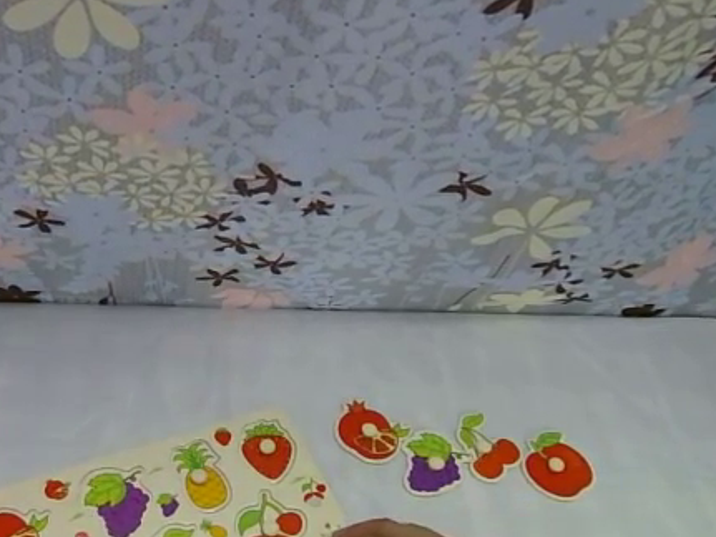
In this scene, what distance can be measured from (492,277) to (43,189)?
0.41 m

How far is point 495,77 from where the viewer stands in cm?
51.6

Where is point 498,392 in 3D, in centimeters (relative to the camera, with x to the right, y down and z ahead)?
(12.8, 12.8, 78.5)

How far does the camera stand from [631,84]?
0.56 metres

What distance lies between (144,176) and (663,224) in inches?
17.22

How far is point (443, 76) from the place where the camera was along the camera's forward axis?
0.50 metres

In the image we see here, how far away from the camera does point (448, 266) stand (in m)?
0.73

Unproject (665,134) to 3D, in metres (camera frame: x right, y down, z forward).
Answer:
(0.217, -0.107, 0.621)

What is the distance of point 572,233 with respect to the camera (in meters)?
0.71

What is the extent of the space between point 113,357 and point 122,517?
0.18 m

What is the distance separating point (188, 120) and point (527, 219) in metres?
0.30

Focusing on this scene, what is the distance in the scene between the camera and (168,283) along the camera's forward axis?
735mm

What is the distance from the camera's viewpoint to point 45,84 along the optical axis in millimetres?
462

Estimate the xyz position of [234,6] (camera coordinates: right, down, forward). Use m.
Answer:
(-0.067, -0.157, 0.428)

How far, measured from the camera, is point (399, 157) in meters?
0.57

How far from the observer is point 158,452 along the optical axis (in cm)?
66.5
